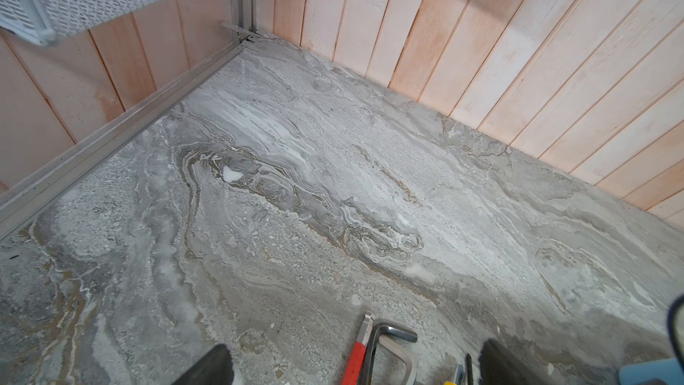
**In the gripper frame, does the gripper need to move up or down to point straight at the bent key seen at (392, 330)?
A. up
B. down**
B

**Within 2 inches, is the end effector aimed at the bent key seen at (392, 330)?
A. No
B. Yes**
A

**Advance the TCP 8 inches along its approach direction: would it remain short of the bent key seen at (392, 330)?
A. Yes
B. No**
B

